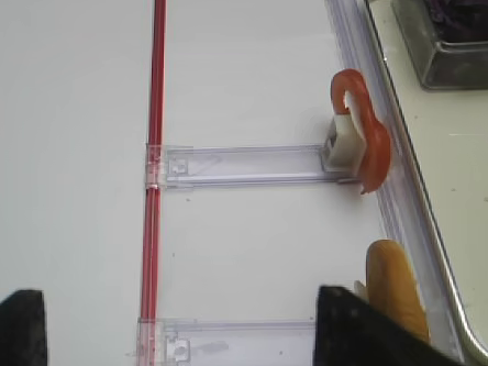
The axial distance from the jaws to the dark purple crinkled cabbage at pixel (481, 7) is 362 millimetres.
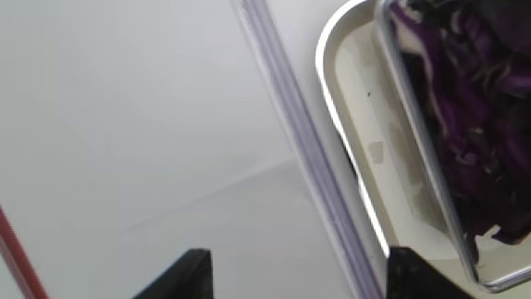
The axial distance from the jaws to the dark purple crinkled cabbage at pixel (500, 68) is 100 millimetres.
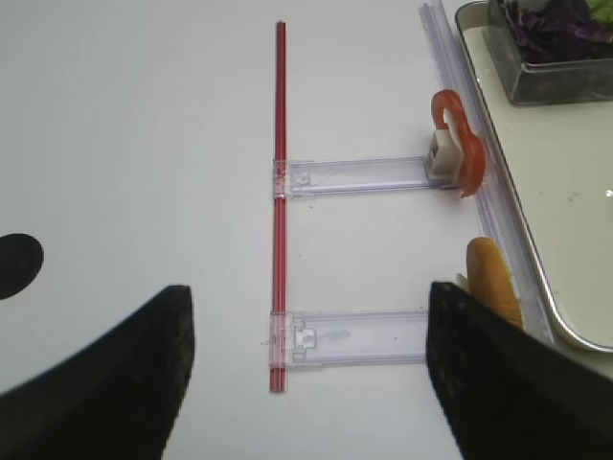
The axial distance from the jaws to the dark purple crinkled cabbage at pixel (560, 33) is 367 millimetres.
